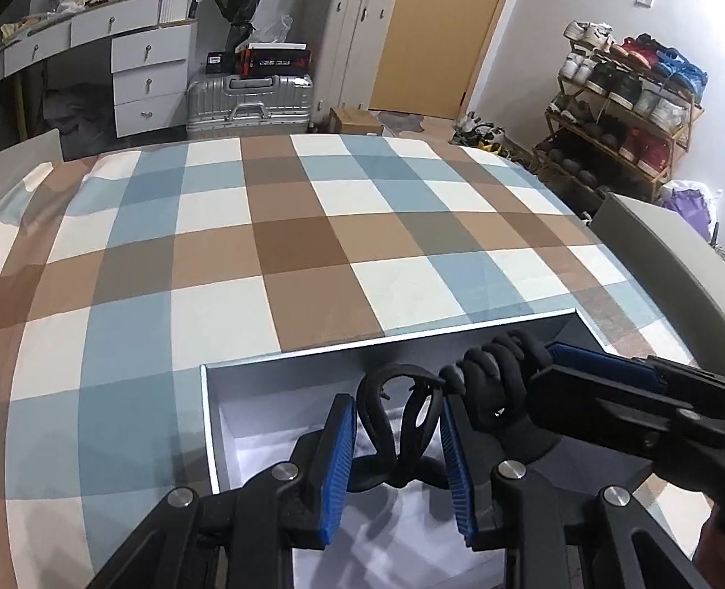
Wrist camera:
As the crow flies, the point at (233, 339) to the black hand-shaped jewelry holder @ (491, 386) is 6 inches.
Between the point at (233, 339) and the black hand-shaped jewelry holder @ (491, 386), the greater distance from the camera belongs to the point at (233, 339).
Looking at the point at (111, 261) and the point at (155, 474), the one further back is the point at (111, 261).
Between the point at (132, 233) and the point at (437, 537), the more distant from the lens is the point at (132, 233).
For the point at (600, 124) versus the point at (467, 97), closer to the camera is the point at (600, 124).
